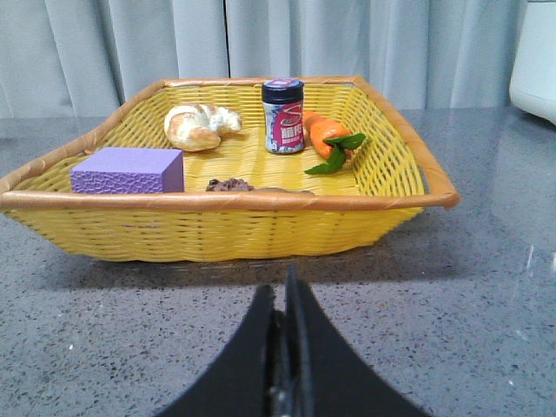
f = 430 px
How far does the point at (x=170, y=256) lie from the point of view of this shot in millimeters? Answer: 287 mm
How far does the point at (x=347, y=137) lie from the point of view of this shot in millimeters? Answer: 417 mm
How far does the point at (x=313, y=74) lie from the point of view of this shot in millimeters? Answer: 721 mm
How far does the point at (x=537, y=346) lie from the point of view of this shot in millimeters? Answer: 225 mm
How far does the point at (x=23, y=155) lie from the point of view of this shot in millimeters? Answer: 570 mm
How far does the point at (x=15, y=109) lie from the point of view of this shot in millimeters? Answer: 772 mm
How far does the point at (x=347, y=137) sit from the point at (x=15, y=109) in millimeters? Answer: 650 mm
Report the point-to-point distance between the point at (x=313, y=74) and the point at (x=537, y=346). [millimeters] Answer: 577 mm
